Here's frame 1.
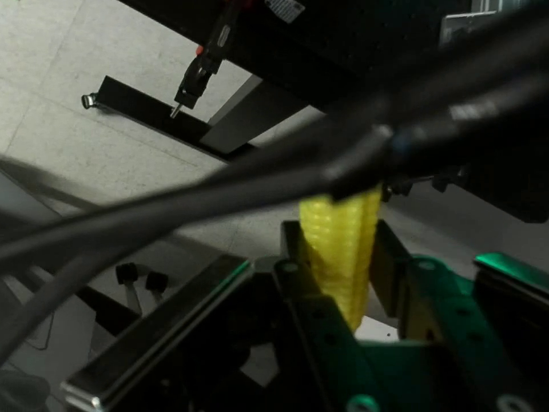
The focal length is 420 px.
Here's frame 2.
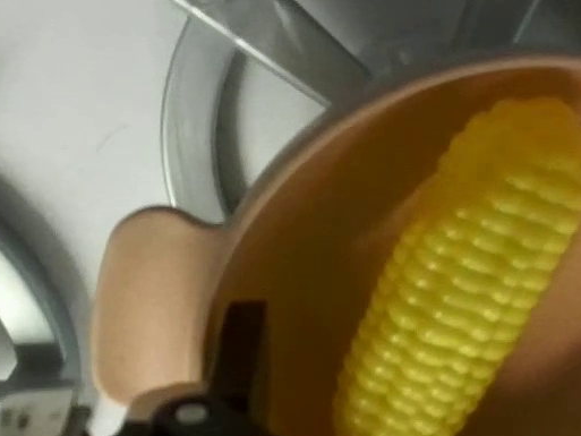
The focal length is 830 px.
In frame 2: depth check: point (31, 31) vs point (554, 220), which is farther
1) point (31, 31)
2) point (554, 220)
1)
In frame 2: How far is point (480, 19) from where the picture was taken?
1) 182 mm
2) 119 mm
1)
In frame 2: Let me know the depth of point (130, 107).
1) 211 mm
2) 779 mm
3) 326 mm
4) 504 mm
1)
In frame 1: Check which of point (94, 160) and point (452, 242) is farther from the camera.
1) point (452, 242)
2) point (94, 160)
1)
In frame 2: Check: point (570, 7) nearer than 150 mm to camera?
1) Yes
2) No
2)
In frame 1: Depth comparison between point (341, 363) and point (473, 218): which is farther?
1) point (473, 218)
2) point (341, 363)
1)
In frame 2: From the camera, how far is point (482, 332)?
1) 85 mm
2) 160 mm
2)
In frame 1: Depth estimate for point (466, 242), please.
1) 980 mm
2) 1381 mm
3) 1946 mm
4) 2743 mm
2)
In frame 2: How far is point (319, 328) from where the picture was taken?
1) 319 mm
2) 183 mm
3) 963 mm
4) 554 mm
2)
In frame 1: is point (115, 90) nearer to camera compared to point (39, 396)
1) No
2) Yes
1)
